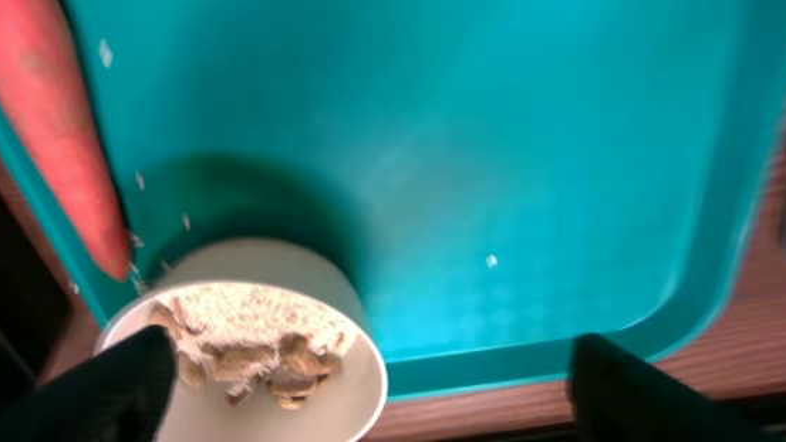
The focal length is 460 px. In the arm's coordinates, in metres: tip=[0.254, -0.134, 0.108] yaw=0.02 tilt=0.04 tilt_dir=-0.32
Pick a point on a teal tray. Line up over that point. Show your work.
Teal tray: pixel (506, 145)
Going straight down, the gripper lands at: (361, 147)
Error right in the picture: about 0.062 m
Error up in the picture: about 0.000 m
Picture right, in the arm's axes = (cos(yaw), sin(yaw)) = (cos(0.02), sin(0.02)) = (1.000, 0.020)
Picture up, in the arm's axes = (-sin(yaw), cos(yaw)) = (-0.020, 1.000)
Move = error right * picture right + error up * picture up = 0.062 * (1.000, 0.020) + 0.000 * (-0.020, 1.000) = (0.062, 0.001) m
Goal = tip + move = (0.254, -0.134) + (0.062, 0.001) = (0.316, -0.133) m
Distance to move = sqrt(0.062^2 + 0.001^2) = 0.062 m
Lined up before the move (within 0.02 m)? 0.062 >= 0.02, so no
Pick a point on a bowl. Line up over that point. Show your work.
Bowl: pixel (273, 263)
Going straight down, the gripper lands at: (361, 147)
Error right in the picture: about -0.036 m
Error up in the picture: about -0.039 m
Picture right, in the arm's axes = (cos(yaw), sin(yaw)) = (cos(0.02), sin(0.02)) = (1.000, 0.020)
Picture up, in the arm's axes = (-sin(yaw), cos(yaw)) = (-0.020, 1.000)
Move = error right * picture right + error up * picture up = -0.036 * (1.000, 0.020) + (-0.039) * (-0.020, 1.000) = (-0.035, -0.040) m
Goal = tip + move = (0.254, -0.134) + (-0.035, -0.040) = (0.219, -0.174) m
Distance to move = sqrt((-0.035)^2 + (-0.040)^2) = 0.053 m
Lined up before the move (within 0.02 m)? 0.053 >= 0.02, so no
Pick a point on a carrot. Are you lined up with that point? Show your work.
Carrot: pixel (17, 36)
Going straight down, the gripper lands at: (361, 147)
Error right in the picture: about -0.109 m
Error up in the picture: about 0.049 m
Picture right, in the arm's axes = (cos(yaw), sin(yaw)) = (cos(0.02), sin(0.02)) = (1.000, 0.020)
Picture up, in the arm's axes = (-sin(yaw), cos(yaw)) = (-0.020, 1.000)
Move = error right * picture right + error up * picture up = -0.109 * (1.000, 0.020) + 0.049 * (-0.020, 1.000) = (-0.110, 0.047) m
Goal = tip + move = (0.254, -0.134) + (-0.110, 0.047) = (0.144, -0.087) m
Distance to move = sqrt((-0.110)^2 + 0.047^2) = 0.120 m
Lined up (within 0.02 m)? 0.120 >= 0.02, so no
